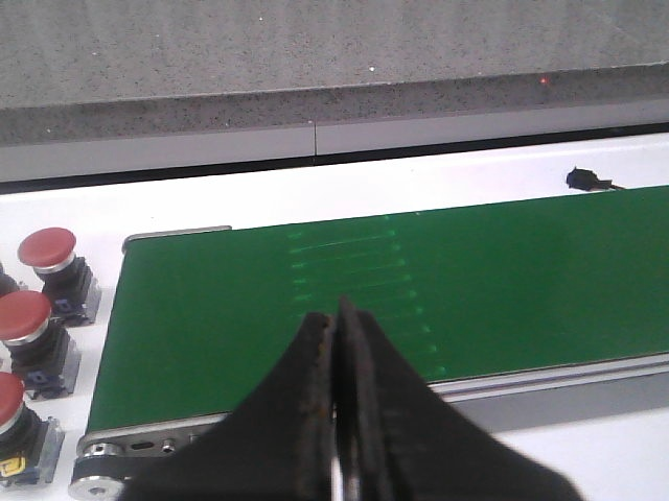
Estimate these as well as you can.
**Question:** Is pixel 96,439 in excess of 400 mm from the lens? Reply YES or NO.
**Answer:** NO

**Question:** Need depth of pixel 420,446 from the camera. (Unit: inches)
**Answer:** Close to 2.4 in.

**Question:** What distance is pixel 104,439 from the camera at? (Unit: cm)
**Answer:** I'd estimate 27.4 cm.

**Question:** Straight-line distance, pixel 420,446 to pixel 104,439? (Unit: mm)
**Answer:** Approximately 264 mm.

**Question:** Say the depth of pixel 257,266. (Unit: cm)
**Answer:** The depth is 36.6 cm.

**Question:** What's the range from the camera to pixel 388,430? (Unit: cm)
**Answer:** It's roughly 6.6 cm from the lens.

